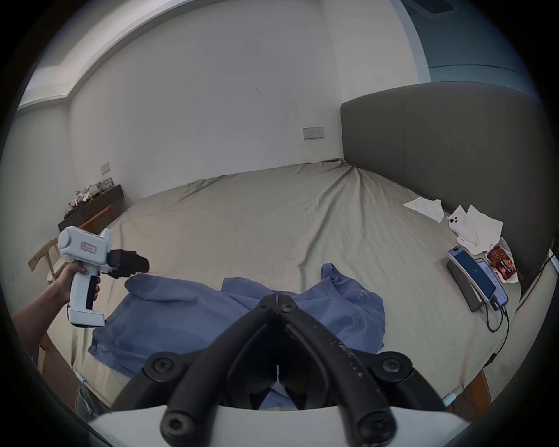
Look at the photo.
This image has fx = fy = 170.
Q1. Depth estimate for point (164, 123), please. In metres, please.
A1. The depth is 1.014 m.

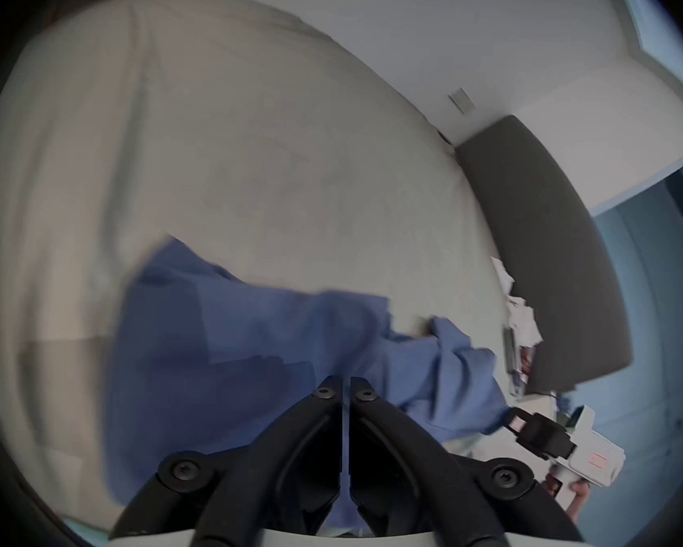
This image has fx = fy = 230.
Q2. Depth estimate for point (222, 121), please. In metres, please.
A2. The depth is 0.195 m.

